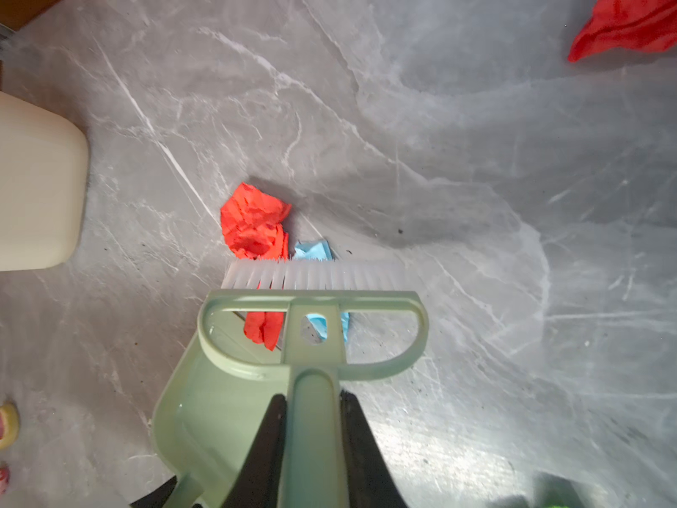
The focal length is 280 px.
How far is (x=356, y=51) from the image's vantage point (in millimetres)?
214

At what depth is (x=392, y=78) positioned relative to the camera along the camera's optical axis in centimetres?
20.5

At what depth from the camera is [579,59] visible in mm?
170

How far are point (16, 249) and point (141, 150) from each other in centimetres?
16.9

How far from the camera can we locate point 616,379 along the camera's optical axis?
0.164 m

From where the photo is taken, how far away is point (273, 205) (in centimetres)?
22.9

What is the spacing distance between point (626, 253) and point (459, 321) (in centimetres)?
8.8

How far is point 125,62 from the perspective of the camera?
31.1 cm

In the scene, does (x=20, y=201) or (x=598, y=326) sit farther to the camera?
(x=20, y=201)

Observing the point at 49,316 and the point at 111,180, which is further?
the point at 49,316

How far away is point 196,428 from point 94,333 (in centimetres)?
20.0

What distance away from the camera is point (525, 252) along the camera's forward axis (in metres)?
0.177

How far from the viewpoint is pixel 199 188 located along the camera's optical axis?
265mm

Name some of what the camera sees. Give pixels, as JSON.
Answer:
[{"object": "green brush", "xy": [313, 335]}]

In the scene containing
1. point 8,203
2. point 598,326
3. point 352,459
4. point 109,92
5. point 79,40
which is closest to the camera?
point 352,459

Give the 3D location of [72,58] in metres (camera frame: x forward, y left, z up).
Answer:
(0.351, 0.364, 0.251)

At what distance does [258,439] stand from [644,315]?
198 mm

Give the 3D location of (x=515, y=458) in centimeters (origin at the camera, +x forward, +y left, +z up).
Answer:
(17.8, -10.2, -11.1)
